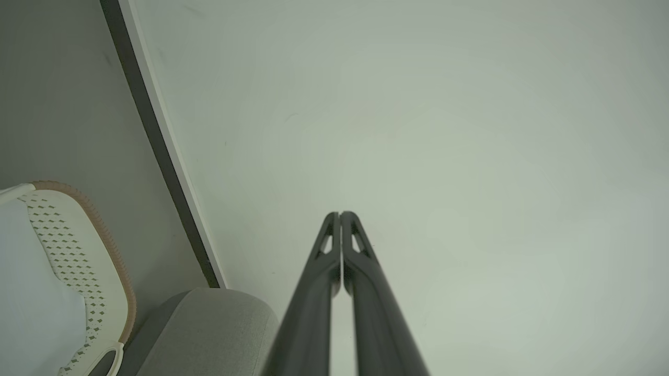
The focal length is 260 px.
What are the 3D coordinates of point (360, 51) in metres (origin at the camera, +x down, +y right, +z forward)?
(-0.310, 0.053, 0.533)

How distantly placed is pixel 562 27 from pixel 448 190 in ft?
1.357

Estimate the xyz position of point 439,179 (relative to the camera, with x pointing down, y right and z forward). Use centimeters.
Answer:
(-5.2, 28.1, 68.6)

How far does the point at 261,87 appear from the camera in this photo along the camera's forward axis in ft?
1.908

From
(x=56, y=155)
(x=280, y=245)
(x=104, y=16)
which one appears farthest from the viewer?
(x=280, y=245)

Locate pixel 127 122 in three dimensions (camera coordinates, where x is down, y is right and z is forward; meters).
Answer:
(-0.180, -0.493, 0.589)

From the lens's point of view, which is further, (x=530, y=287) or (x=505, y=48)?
(x=530, y=287)

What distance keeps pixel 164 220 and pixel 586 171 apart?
3.823 ft

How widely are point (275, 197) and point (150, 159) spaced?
34.3cm

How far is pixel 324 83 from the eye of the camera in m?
0.570

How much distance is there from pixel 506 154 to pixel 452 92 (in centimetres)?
22.5

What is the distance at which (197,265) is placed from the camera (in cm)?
90.2

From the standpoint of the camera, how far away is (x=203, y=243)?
841 mm

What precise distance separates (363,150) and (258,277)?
61.5 centimetres

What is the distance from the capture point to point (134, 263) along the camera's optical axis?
0.620 m

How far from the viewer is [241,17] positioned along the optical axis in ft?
1.668

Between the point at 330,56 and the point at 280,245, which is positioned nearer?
the point at 330,56

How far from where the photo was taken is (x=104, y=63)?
518 mm

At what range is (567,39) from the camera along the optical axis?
49.4 centimetres

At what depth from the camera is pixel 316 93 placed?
582 mm

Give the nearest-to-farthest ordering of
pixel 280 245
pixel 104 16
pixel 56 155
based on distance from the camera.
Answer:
pixel 56 155
pixel 104 16
pixel 280 245

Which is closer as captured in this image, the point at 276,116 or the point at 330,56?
the point at 330,56

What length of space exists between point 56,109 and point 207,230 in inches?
19.04
